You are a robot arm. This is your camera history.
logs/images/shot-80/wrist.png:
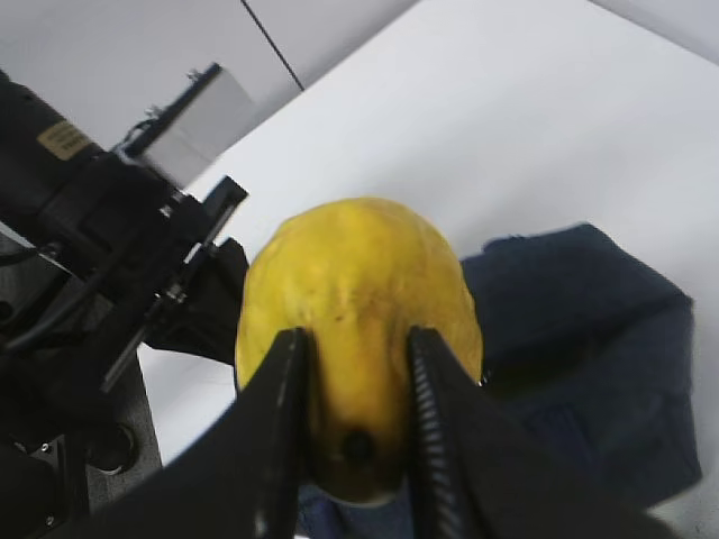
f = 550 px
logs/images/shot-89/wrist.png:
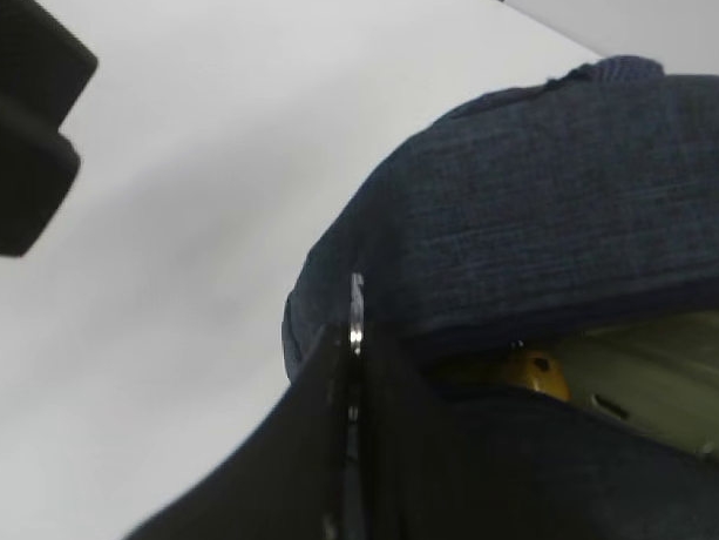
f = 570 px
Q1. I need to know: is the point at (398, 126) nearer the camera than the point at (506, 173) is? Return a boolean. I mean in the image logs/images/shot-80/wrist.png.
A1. false

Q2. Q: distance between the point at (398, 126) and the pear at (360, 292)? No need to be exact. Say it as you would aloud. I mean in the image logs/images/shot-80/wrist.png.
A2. fifty-seven centimetres

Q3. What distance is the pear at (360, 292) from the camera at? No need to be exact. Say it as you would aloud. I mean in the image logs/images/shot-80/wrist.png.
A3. eleven centimetres

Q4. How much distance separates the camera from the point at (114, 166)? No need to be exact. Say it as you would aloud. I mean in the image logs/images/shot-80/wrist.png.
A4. twenty-nine centimetres

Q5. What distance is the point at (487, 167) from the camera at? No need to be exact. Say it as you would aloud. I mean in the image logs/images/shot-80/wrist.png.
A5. fifty-six centimetres

